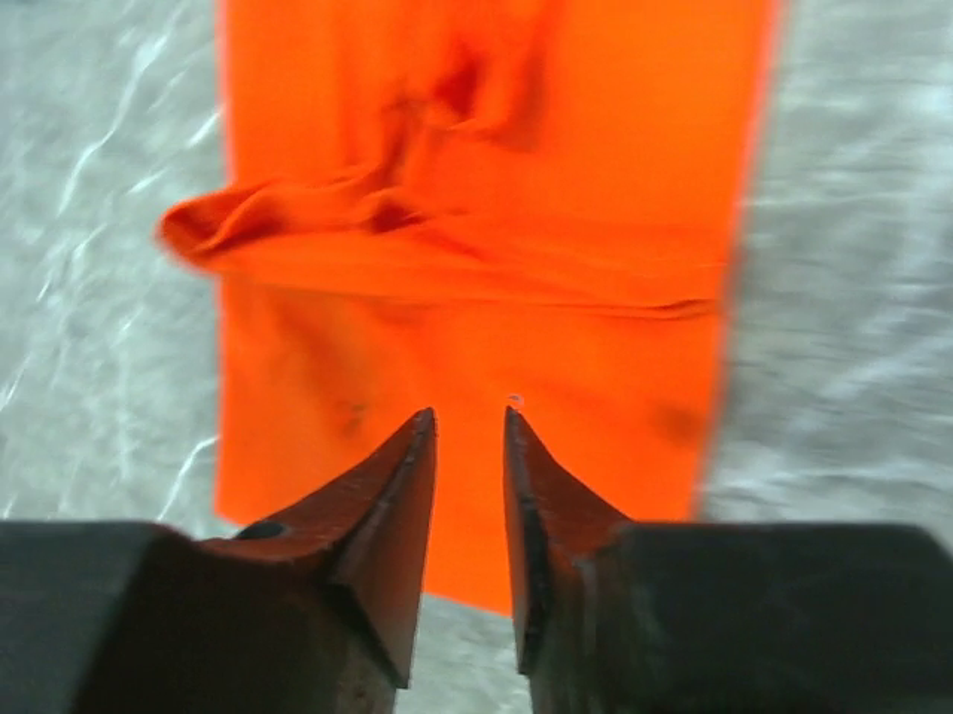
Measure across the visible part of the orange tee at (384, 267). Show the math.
Real span: about 21.3 cm
Endpoints: (161, 234), (723, 319)
Span in the image = sqrt((723 - 161)^2 + (319 - 234)^2) = 568 px
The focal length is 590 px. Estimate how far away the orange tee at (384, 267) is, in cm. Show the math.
Depth = focal length * real span / span in the image = 590 * 21.3 / 568 = 22.1 cm
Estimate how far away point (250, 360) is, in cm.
26.4
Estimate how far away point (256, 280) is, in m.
0.23
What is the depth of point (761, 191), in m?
0.19
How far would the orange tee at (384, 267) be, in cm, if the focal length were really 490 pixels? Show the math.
Depth = focal length * real span / span in the image = 490 * 21.3 / 568 = 18.4 cm
